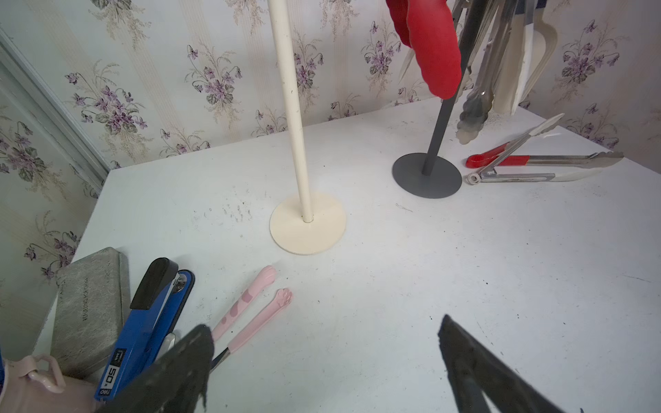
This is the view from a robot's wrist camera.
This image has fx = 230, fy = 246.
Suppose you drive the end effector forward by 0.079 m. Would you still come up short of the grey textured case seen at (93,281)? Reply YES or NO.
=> YES
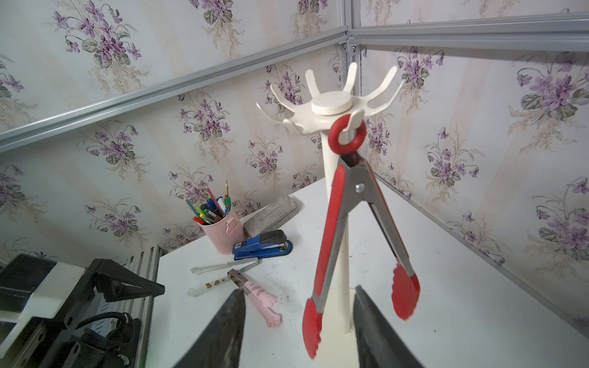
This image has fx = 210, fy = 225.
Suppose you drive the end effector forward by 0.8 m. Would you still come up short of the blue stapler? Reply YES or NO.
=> NO
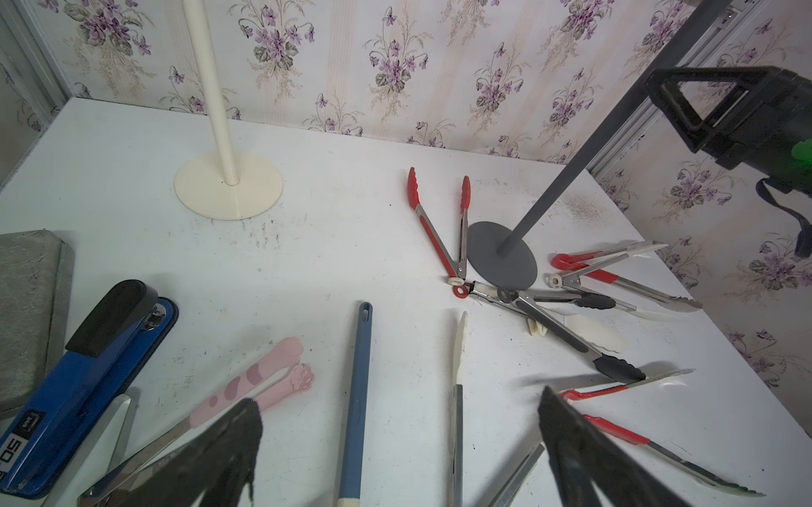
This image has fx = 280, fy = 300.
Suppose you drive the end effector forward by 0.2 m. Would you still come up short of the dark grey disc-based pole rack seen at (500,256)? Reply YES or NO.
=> YES
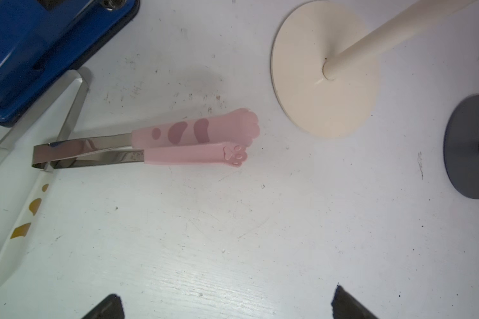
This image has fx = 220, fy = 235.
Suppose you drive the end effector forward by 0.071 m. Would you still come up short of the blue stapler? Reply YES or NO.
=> YES
